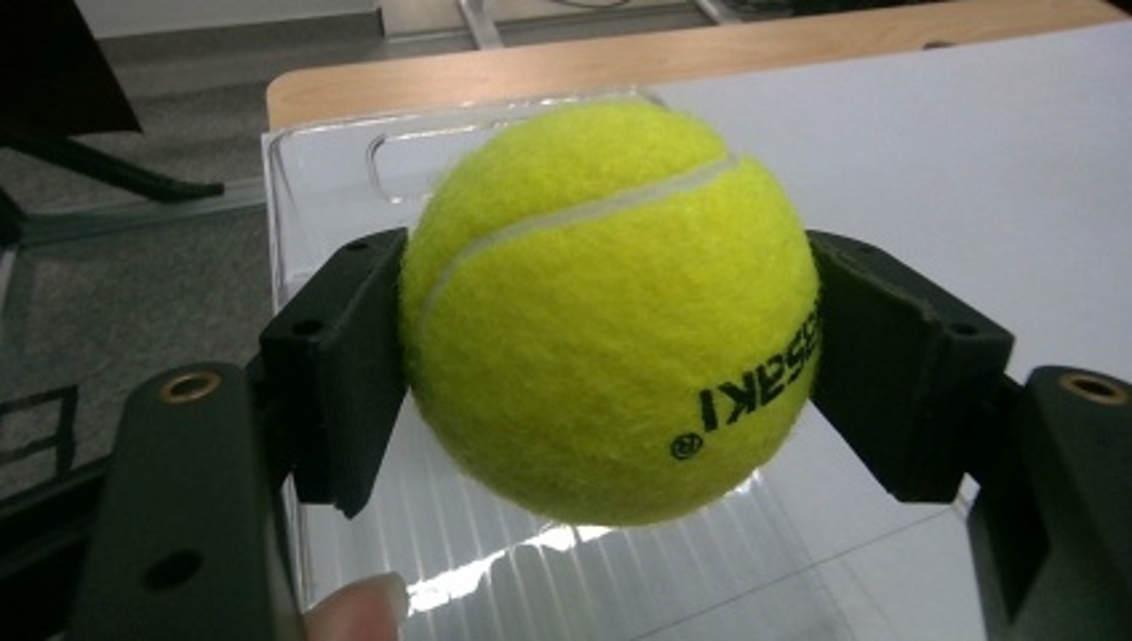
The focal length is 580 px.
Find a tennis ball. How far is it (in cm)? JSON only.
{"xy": [610, 276], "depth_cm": 7.7}
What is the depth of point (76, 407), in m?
0.92
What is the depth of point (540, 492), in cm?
9.0
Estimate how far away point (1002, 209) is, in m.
0.34
